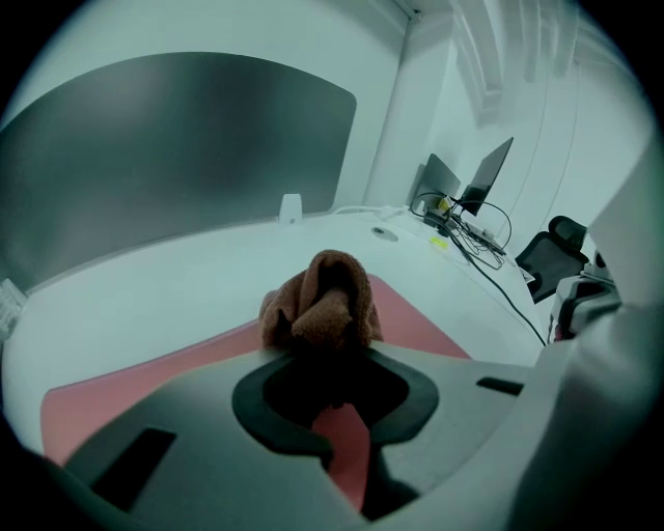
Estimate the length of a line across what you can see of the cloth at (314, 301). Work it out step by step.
Real span: about 5.3 cm
Opposite edges: (308, 267), (324, 351)
Apparent span = sqrt((324 - 308)^2 + (351 - 267)^2) = 86 px
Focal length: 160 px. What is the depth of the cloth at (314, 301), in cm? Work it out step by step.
Distance from the camera = focal length * real span / apparent span = 160 * 5.3 / 86 = 9.9 cm
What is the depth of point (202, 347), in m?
0.095
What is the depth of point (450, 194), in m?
0.847
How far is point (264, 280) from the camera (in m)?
0.166
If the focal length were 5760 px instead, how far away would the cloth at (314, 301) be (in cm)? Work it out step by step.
Distance from the camera = focal length * real span / apparent span = 5760 * 5.3 / 86 = 355.0 cm
